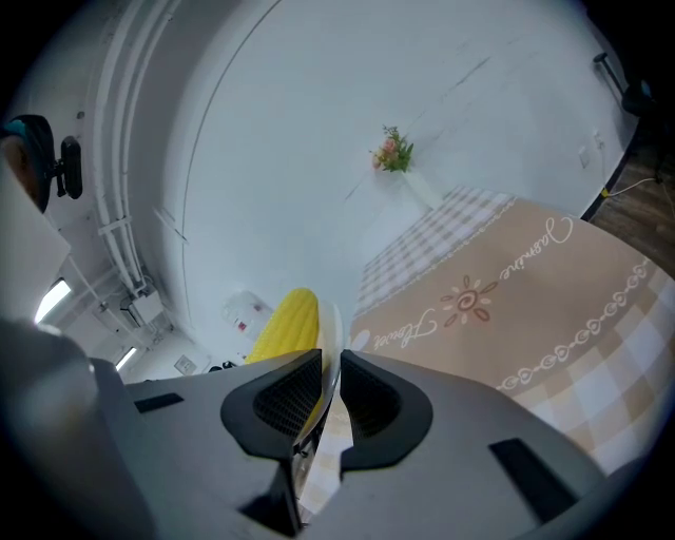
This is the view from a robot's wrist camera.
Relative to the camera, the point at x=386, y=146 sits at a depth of 464 millimeters.
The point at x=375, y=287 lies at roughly 583 millimeters from the camera.
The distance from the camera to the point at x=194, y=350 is 3633 millimeters.
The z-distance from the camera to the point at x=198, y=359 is 3599 millimeters.
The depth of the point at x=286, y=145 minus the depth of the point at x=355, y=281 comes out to -312 millimeters.
